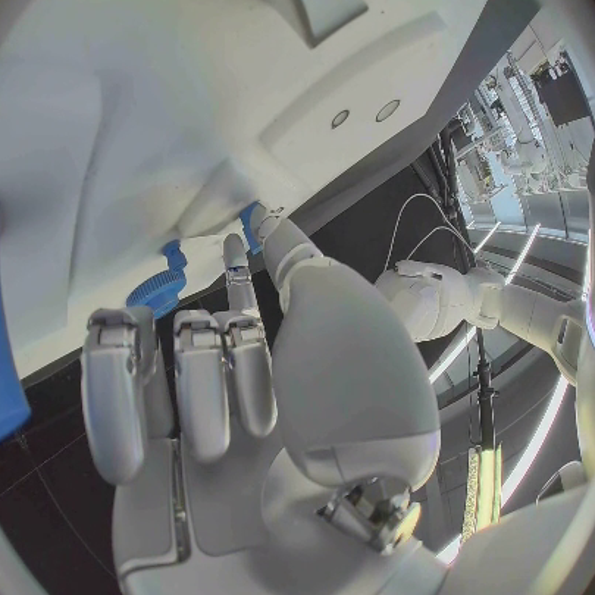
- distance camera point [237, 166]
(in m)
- 0.090 m
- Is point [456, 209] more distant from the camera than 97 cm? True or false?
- false
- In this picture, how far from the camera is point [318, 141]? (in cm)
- 10.8 cm
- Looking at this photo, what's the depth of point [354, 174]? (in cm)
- 26.7 cm
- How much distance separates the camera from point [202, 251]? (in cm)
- 17.1 cm
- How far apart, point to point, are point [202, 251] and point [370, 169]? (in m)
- 0.285 m
